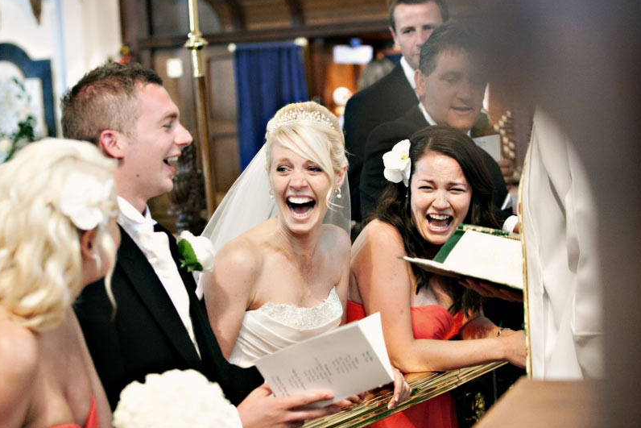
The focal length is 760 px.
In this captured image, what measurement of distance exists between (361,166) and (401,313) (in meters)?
1.19

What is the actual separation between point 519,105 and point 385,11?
7.86 meters

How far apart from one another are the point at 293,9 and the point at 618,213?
829 centimetres

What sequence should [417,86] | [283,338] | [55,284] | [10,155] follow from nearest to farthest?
1. [55,284]
2. [283,338]
3. [417,86]
4. [10,155]

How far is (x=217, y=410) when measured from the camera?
61.4 inches

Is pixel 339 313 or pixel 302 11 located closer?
pixel 339 313

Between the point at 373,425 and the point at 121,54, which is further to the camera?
the point at 121,54

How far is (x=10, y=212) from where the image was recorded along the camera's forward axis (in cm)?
140

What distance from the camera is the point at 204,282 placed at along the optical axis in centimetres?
244

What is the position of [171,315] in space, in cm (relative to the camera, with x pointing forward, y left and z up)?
(204, 40, -27)

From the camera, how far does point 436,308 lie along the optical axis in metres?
2.76

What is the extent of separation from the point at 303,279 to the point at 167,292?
63 cm

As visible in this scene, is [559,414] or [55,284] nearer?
[559,414]

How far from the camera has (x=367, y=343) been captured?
1.83 meters

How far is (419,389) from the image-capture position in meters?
2.45

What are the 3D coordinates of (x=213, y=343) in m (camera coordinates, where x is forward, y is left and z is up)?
(2.18, 0.31, -0.37)

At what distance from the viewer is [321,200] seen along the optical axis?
2662 millimetres

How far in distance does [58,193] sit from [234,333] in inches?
46.1

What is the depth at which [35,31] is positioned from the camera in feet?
27.8

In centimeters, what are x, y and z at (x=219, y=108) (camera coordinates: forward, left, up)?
(884, 119, 124)

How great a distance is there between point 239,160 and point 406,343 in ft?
20.9

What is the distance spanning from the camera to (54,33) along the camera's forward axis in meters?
8.44

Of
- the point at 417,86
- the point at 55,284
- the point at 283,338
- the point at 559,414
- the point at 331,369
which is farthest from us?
the point at 417,86
